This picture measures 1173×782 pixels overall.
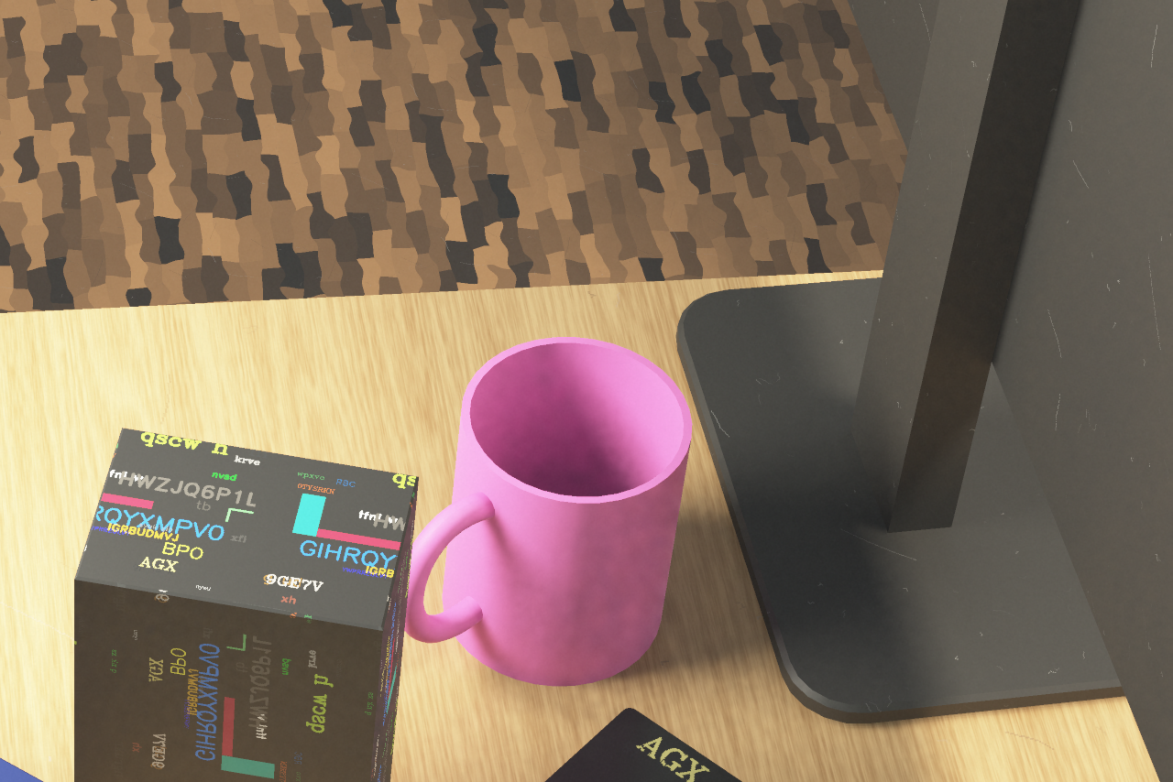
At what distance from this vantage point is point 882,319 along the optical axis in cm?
140.2

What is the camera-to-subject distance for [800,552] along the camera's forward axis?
1.408 m

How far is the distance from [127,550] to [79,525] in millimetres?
243

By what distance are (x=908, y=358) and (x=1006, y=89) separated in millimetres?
143

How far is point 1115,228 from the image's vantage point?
1.232 m

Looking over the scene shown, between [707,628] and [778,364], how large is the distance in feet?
0.439

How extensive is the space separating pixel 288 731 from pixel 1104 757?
33.4 cm

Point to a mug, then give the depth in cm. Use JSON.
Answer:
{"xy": [547, 550], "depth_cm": 131.3}

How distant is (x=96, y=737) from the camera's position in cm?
120.0

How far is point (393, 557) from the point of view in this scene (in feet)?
3.825

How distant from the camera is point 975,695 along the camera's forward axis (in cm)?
136.7

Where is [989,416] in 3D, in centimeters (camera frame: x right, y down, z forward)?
(15.6, 1.0, 146.8)

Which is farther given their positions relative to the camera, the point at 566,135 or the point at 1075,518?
the point at 566,135

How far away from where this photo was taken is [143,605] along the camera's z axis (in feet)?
3.780

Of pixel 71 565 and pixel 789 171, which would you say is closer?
pixel 71 565

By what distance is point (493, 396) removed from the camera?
4.430 feet

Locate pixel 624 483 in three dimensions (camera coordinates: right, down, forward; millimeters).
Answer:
(14, 34, 1390)

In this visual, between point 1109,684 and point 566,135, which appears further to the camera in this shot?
point 566,135
